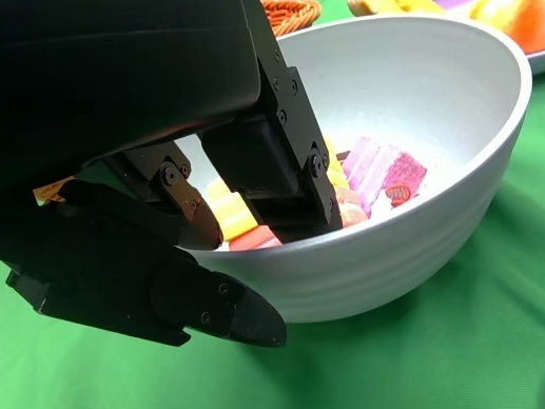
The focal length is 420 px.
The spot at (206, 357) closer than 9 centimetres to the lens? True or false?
False.

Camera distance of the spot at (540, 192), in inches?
9.4 inches from the camera.

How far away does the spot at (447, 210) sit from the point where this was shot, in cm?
About 13.4 centimetres.

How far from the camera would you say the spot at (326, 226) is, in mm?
It's 139 millimetres away.

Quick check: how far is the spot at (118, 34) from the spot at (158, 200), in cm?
Looks like 8.2 centimetres.

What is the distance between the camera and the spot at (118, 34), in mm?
Around 63 millimetres.

